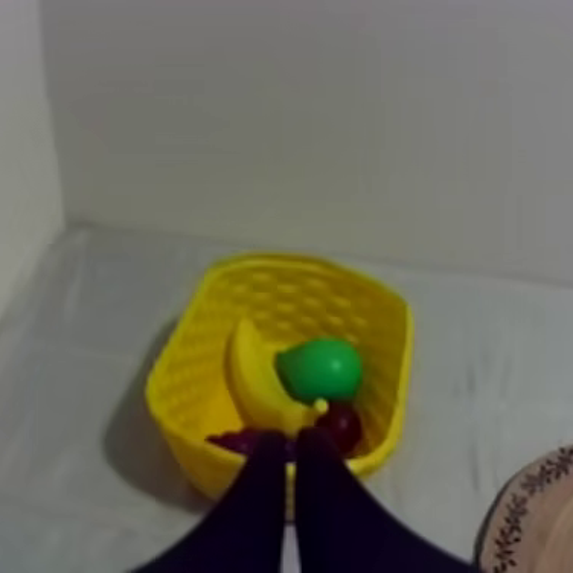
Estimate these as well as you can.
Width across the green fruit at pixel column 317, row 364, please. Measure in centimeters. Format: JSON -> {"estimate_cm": 7.4}
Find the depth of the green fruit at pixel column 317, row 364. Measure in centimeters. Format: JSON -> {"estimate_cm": 52.2}
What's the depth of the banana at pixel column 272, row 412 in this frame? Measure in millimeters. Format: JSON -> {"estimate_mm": 527}
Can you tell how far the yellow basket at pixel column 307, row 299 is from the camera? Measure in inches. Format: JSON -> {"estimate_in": 22.7}
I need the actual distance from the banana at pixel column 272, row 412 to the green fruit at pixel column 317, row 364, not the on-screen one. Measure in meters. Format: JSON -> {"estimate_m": 0.060}
